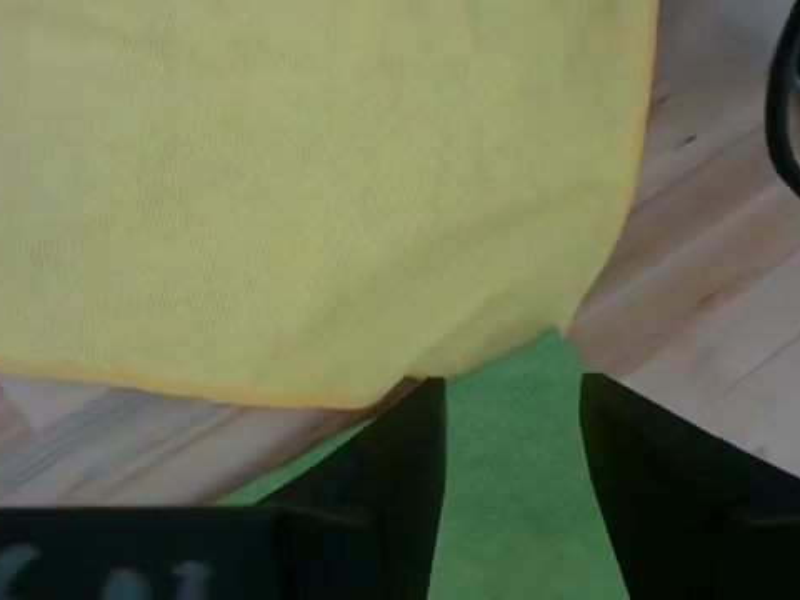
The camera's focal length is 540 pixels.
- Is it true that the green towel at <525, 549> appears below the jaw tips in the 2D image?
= Yes
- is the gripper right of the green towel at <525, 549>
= No
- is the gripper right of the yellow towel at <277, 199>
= Yes
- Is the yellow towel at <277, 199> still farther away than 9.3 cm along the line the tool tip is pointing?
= Yes
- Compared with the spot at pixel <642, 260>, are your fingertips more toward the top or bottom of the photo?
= Bottom
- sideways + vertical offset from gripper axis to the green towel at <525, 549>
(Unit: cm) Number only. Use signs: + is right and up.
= (2.2, -15.7)
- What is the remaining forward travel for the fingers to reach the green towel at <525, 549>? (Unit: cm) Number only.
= 12.1
